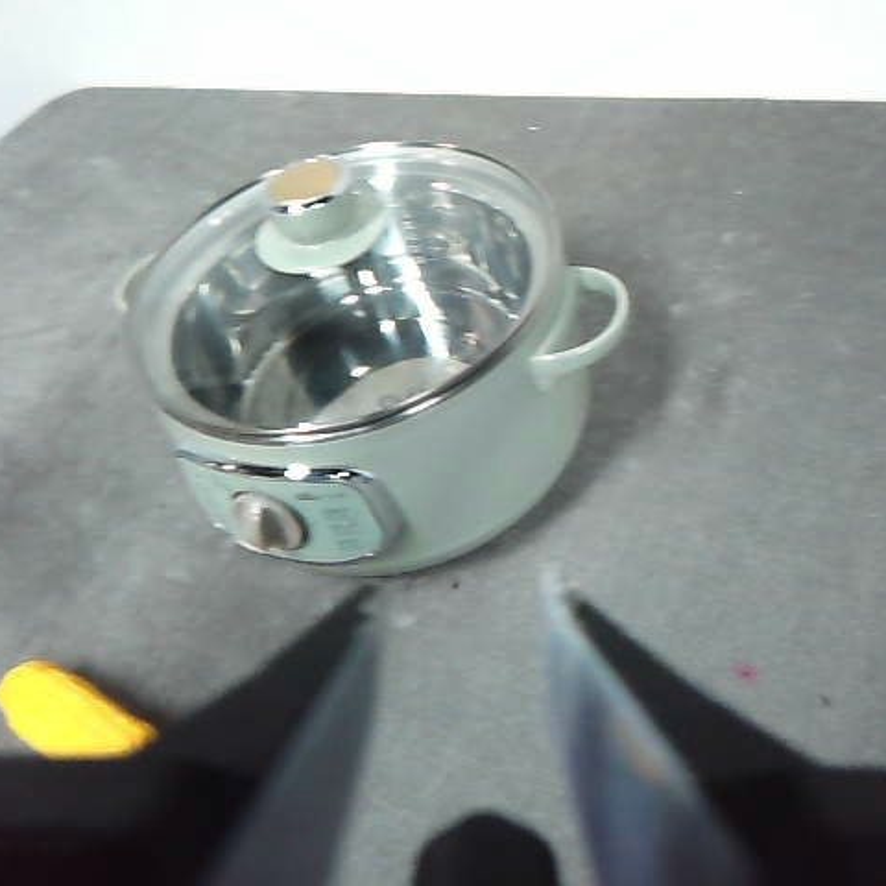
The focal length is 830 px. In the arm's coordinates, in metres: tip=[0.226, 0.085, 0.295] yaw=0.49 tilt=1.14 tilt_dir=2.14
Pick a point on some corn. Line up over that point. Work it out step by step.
Corn: at (63, 711)
Where the gripper would land: below the image
Error right in the image ≈ -0.256 m
Error up in the image ≈ 0.122 m
Image right, in the arm's axes = (cos(yaw), sin(yaw)) = (cos(0.49), sin(0.49)) = (0.882, 0.471)
Image up, in the arm's axes = (-sin(yaw), cos(yaw)) = (-0.471, 0.882)
Move = error right × image right + error up × image up = -0.256 × (0.882, 0.471) + 0.122 × (-0.471, 0.882) = (-0.283, -0.013) m
Target = tip + move = (0.226, 0.085) + (-0.283, -0.013) = (-0.057, 0.072) m
Distance to move = √((-0.283)² + (-0.013)²) = 0.283 m
Lined up already (within 0.02 m)? 0.283 ≥ 0.02, so no
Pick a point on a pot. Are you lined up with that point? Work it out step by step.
Pot: at (408, 464)
Where the gripper would land: below the image
Error right in the image ≈ -0.059 m
Error up in the image ≈ 0.187 m
Image right, in the arm's axes = (cos(yaw), sin(yaw)) = (cos(0.49), sin(0.49)) = (0.882, 0.471)
Image up, in the arm's axes = (-sin(yaw), cos(yaw)) = (-0.471, 0.882)
Move = error right × image right + error up × image up = -0.059 × (0.882, 0.471) + 0.187 × (-0.471, 0.882) = (-0.140, 0.137) m
Target = tip + move = (0.226, 0.085) + (-0.140, 0.137) = (0.086, 0.222) m
Distance to move = √((-0.140)² + 0.137²) = 0.196 m
Lined up (within 0.02 m)? 0.196 ≥ 0.02, so no
